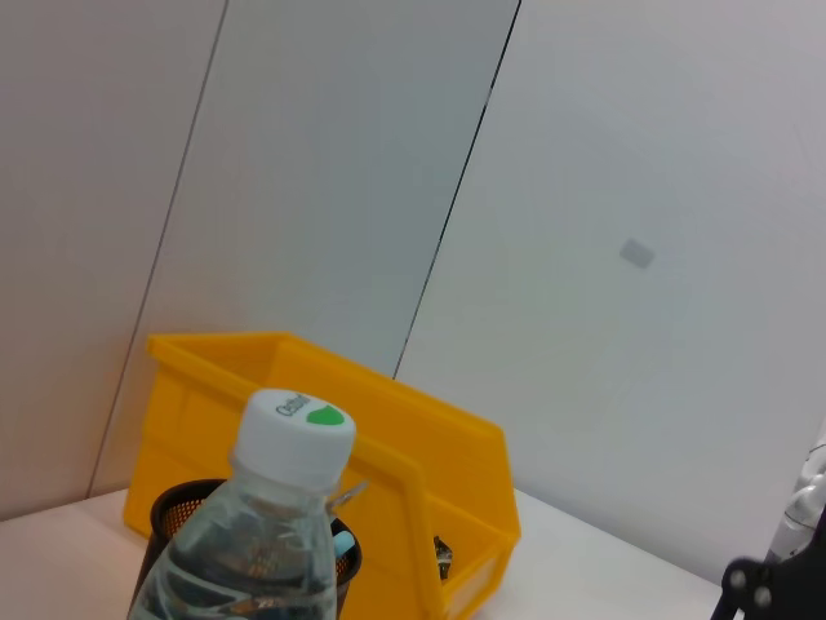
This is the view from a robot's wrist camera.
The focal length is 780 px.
**How far should the jaws open to grab the bottle cap at (297, 438)? Report lengths in inches. Just the number.**
1.2

**What depth would a depth sensor at the camera report for the bottle cap at (297, 438)? Report lengths in inches. Just the number.**
8.3

**Depth of the yellow bin from the viewer? Report lengths in inches. Just the number.**
21.0

